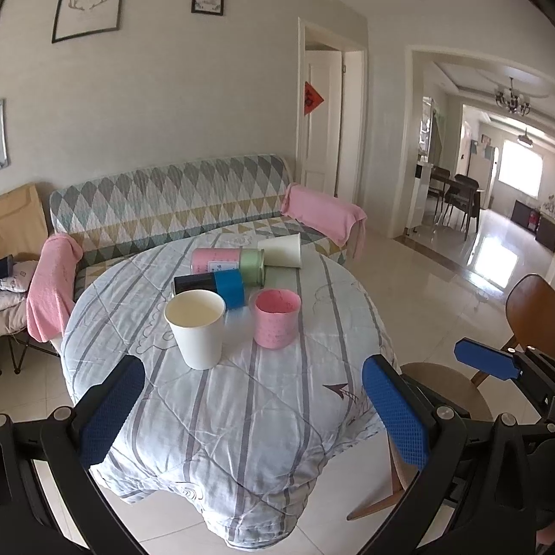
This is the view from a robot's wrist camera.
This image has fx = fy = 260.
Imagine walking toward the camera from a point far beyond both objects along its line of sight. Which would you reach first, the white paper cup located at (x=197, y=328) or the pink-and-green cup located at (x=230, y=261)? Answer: the pink-and-green cup
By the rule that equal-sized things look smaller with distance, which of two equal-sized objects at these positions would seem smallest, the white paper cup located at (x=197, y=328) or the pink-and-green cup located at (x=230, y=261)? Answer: the pink-and-green cup
